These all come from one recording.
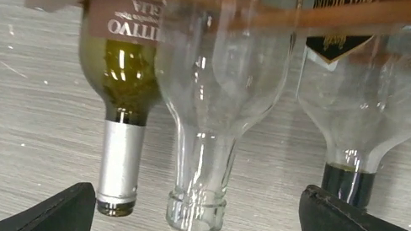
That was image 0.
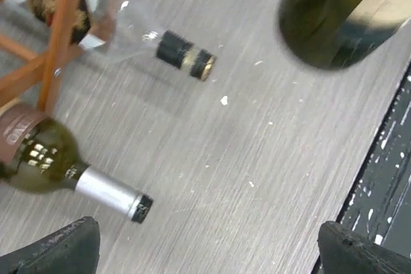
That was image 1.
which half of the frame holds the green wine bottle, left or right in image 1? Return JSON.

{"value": "right"}

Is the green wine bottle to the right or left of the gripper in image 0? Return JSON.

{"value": "left"}

